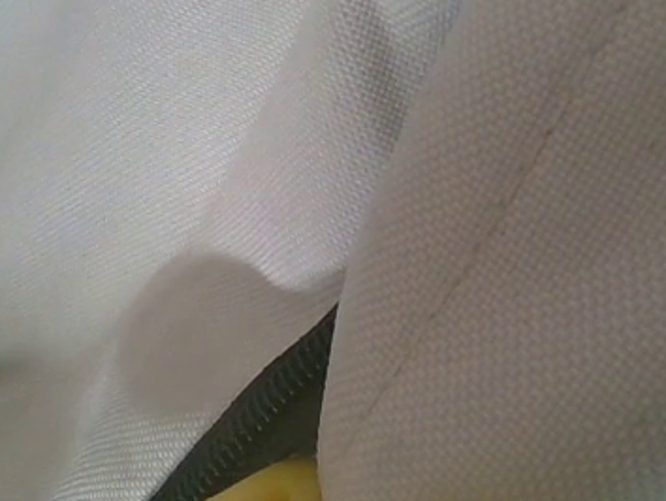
The surface at 230,12 from the surface at 422,486, distance? (Unit: cm) Number only.

9

how far away is the surface at 490,106 from the camera in this shot
(Unit: cm) Number only.

7

Can you tell how far the surface at 343,436 is from the camera? (Unit: cm) Number only.

8

The surface at 230,12 closer than 21 cm to the lens?

Yes

How far away from the viewer does the surface at 446,211 sit? (Unit: cm) Number only.

7

What is the depth value of the surface at 650,19? (Unit: cm) Number only.

7

What's the depth to the surface at 409,364? (Unit: cm) Number only.

8

What's the depth to the surface at 422,486? (Unit: cm) Number only.

7

